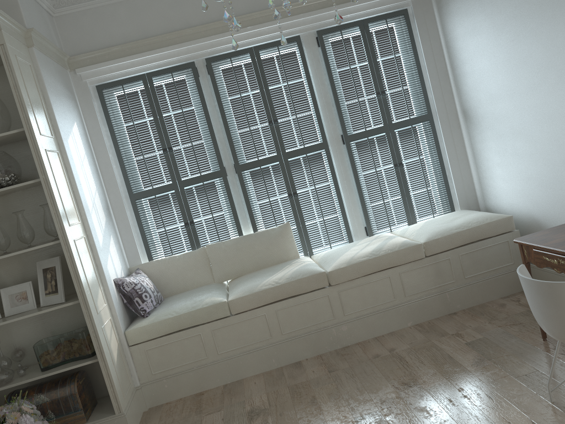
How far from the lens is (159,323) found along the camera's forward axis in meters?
3.61

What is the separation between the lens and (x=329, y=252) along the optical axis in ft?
14.0

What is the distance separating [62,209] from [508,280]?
3362 mm

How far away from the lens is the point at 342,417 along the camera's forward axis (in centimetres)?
280

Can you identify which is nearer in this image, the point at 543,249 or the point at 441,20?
the point at 543,249

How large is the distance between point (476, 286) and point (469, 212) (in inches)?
27.8

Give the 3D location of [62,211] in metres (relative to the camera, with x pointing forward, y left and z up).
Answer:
(3.12, 1.40, 0.00)

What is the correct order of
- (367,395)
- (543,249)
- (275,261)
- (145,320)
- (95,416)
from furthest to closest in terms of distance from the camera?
(275,261), (145,320), (95,416), (367,395), (543,249)

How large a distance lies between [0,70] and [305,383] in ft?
9.78

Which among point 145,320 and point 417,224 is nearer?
point 145,320

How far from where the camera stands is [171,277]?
4.21m

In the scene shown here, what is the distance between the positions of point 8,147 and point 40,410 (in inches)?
69.6

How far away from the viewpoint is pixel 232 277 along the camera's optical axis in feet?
14.0

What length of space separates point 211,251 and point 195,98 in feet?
4.41

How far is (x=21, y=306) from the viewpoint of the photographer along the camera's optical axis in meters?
3.29

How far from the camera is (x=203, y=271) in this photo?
4.25 meters

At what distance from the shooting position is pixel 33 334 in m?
3.47

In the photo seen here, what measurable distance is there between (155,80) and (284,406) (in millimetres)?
2880

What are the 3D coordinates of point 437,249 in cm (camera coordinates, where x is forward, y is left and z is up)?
(382, -121, -29)

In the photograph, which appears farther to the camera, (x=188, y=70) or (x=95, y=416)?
(x=188, y=70)

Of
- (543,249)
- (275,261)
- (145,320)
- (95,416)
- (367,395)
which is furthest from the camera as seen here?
(275,261)

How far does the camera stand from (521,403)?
8.17ft

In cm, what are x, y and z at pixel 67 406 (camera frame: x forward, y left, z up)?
(318, 140, -127)
